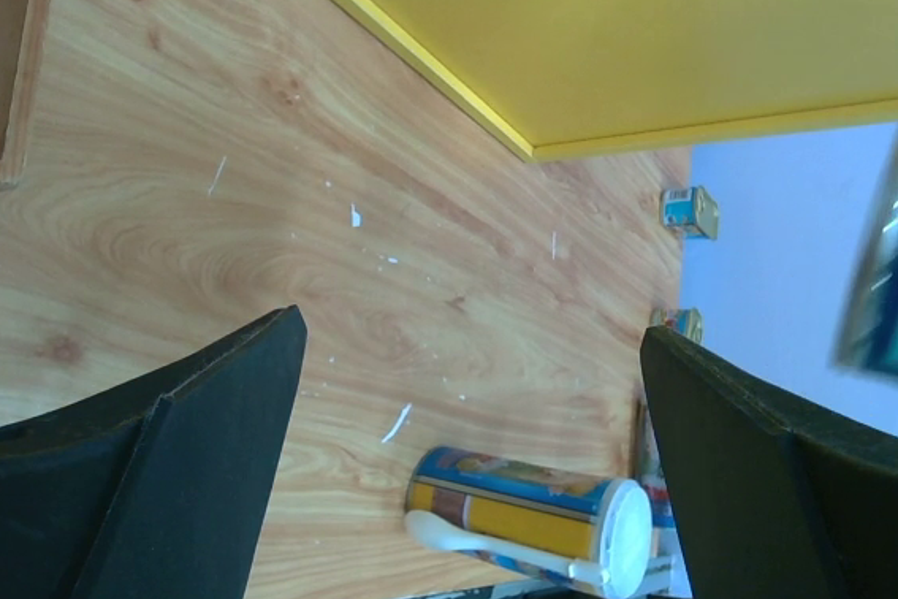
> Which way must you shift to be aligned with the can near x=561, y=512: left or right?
right
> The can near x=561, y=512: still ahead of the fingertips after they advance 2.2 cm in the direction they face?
yes
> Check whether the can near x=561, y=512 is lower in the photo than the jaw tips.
yes
